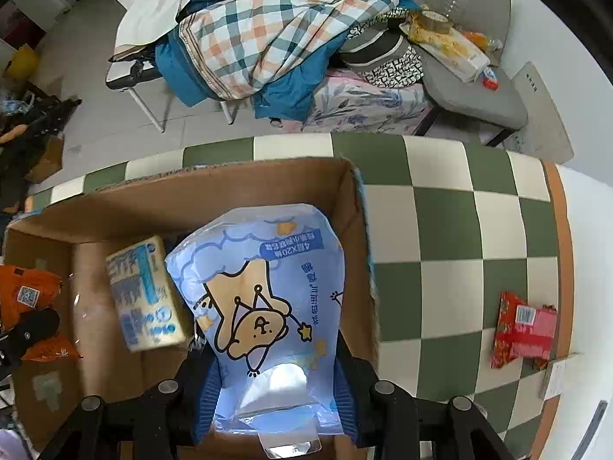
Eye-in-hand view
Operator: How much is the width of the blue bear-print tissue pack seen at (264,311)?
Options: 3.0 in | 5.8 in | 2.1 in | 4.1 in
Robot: 2.1 in
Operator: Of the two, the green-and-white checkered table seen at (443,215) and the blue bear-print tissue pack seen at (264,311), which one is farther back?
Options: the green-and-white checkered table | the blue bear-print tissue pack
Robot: the green-and-white checkered table
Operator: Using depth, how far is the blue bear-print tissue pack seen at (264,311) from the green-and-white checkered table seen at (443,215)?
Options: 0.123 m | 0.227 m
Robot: 0.227 m
